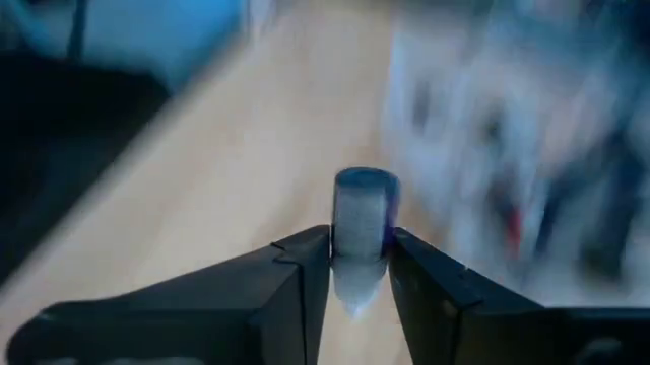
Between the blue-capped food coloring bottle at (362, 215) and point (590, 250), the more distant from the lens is point (590, 250).
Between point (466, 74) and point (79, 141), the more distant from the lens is point (466, 74).
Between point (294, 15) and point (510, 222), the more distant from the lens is point (294, 15).
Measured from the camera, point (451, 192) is 22 cm away.
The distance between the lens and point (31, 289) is 18 cm.
